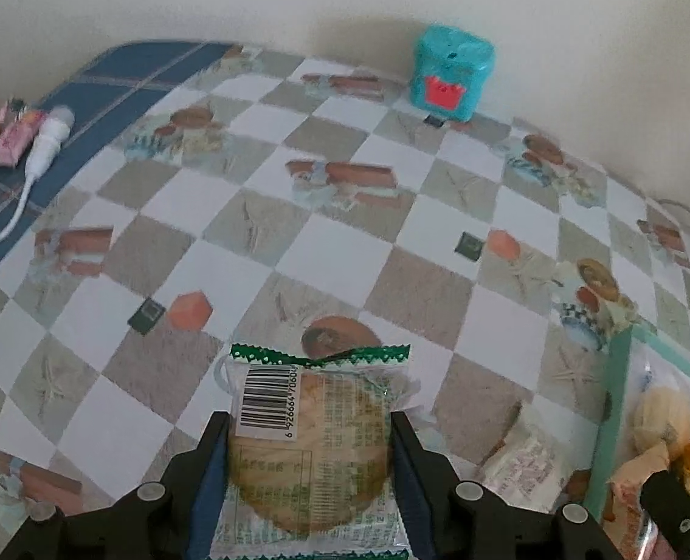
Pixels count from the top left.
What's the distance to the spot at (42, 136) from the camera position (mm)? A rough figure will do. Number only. 295
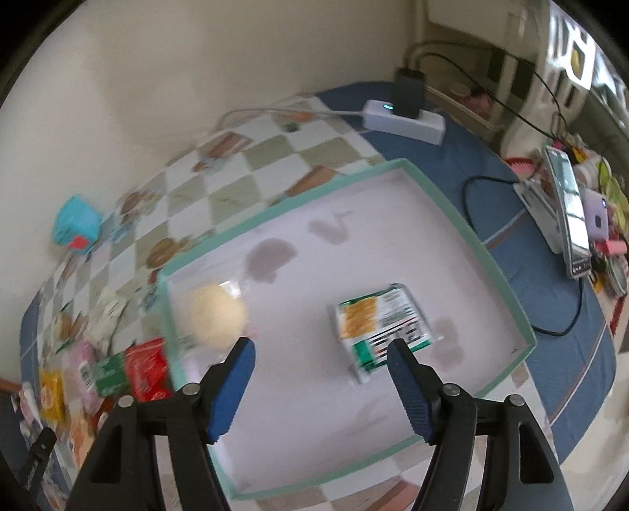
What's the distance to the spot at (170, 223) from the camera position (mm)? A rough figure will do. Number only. 276
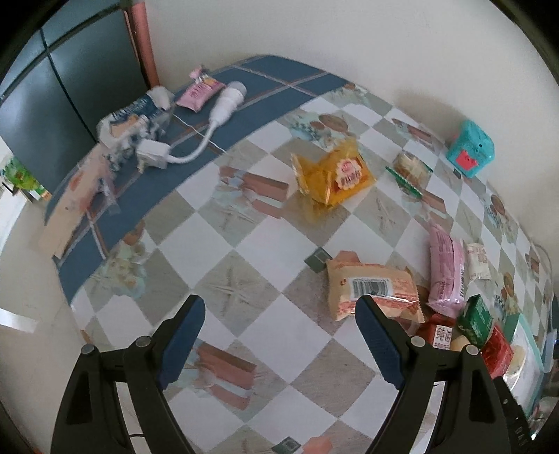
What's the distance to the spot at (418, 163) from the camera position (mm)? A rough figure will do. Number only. 254
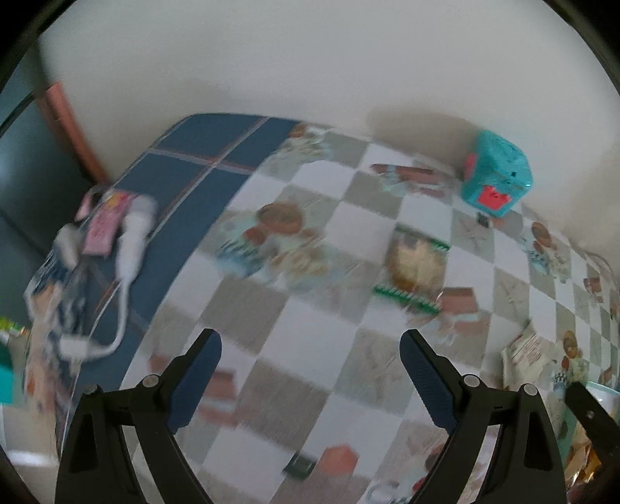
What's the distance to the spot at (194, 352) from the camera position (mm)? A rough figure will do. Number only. 84
